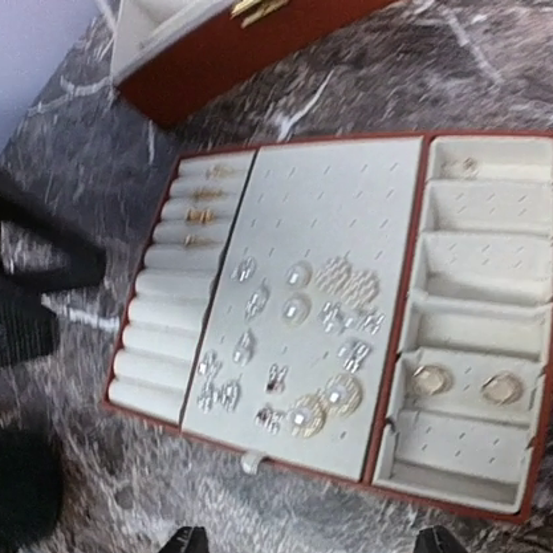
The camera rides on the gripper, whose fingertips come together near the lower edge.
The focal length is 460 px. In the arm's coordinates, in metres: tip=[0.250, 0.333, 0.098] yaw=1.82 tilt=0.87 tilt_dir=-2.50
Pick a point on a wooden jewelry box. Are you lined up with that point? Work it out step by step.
Wooden jewelry box: at (344, 308)
Where the gripper would land, going straight down: (402, 514)
Error right in the picture ≈ -0.014 m
Error up in the picture ≈ 0.082 m
Picture right, in the arm's axes = (cos(yaw), sin(yaw)) = (cos(1.82), sin(1.82)) = (-0.247, 0.969)
Picture up, in the arm's axes = (-sin(yaw), cos(yaw)) = (-0.969, -0.247)
Move = error right · picture right + error up · picture up = -0.014 · (-0.247, 0.969) + 0.082 · (-0.969, -0.247) = (-0.076, -0.034) m
Target = tip + move = (0.250, 0.333) + (-0.076, -0.034) = (0.174, 0.299) m
Distance to move = √((-0.076)² + (-0.034)²) = 0.083 m
Lined up (within 0.02 m)? 0.083 ≥ 0.02, so no
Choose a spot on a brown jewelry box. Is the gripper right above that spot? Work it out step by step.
Brown jewelry box: at (430, 166)
Where the gripper would land, going straight down: (402, 514)
Error right in the picture ≈ 0.028 m
Error up in the picture ≈ 0.141 m
Picture right, in the arm's axes = (cos(yaw), sin(yaw)) = (cos(1.82), sin(1.82)) = (-0.247, 0.969)
Picture up, in the arm's axes = (-sin(yaw), cos(yaw)) = (-0.969, -0.247)
Move = error right · picture right + error up · picture up = 0.028 · (-0.247, 0.969) + 0.141 · (-0.969, -0.247) = (-0.144, -0.008) m
Target = tip + move = (0.250, 0.333) + (-0.144, -0.008) = (0.106, 0.325) m
Distance to move = √((-0.144)² + (-0.008)²) = 0.144 m
Lined up (within 0.02 m)? 0.144 ≥ 0.02, so no
